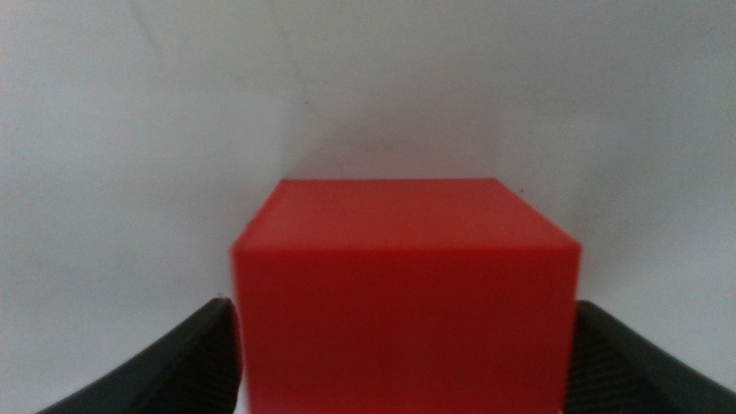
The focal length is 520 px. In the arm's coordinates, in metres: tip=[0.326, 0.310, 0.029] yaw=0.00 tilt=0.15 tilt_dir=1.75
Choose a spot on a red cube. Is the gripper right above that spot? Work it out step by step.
Red cube: at (407, 275)
Spot straight below the gripper: (397, 344)
Offset right in the picture ≈ 0.000 m
Offset up in the picture ≈ 0.026 m
Picture right, in the arm's axes = (cos(yaw), sin(yaw)) = (cos(0.00), sin(0.00)) = (1.000, 0.000)
Picture up, in the arm's axes = (-sin(yaw), cos(yaw)) = (0.000, 1.000)
Move = offset right × picture right + offset up × picture up = 0.000 × (1.000, 0.000) + 0.026 × (0.000, 1.000) = (0.000, 0.026) m
New position = tip + move = (0.326, 0.310) + (0.000, 0.026) = (0.326, 0.336) m
Length of the move = √(0.000² + 0.026²) = 0.026 m
Lined up (within 0.02 m)? 0.026 ≥ 0.02, so no
